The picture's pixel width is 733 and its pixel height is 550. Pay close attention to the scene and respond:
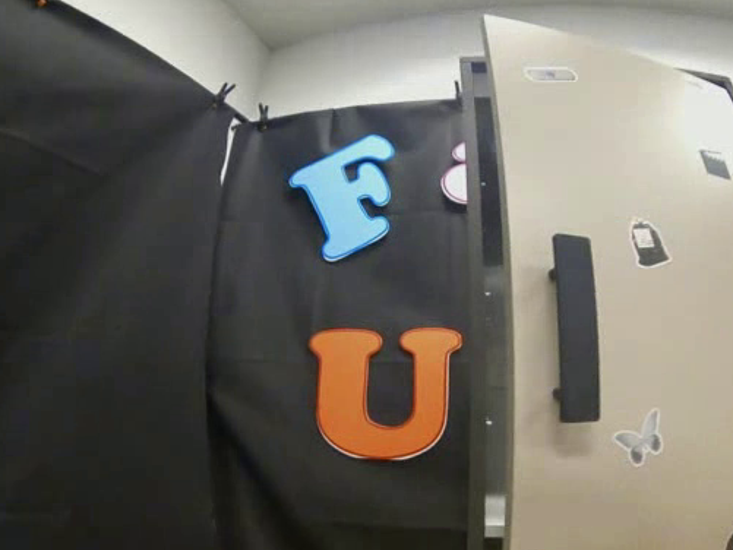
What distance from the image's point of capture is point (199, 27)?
1.72 meters

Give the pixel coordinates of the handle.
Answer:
(575,325)

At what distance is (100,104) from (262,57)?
153.2 centimetres

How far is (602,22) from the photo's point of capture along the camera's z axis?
1.60 metres

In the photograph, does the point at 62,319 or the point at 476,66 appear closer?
the point at 476,66

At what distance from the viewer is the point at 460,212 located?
100.4 centimetres

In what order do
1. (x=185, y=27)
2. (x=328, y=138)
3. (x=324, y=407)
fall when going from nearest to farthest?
1. (x=324, y=407)
2. (x=328, y=138)
3. (x=185, y=27)

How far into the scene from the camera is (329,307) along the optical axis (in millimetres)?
966

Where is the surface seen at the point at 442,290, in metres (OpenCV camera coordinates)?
(0.150, 0.033, 0.920)

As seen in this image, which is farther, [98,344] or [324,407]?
[324,407]

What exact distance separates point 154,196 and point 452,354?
0.72 metres

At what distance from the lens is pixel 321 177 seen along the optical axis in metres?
1.12

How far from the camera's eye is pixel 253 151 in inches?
46.94

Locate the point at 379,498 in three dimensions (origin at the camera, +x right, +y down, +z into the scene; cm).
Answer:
(1.6, 46.4, 77.1)

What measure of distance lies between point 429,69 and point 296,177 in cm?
104.3

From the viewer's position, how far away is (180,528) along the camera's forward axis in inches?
29.07

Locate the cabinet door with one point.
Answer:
(645, 381)

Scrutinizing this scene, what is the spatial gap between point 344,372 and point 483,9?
1.97 m

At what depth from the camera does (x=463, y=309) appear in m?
0.89
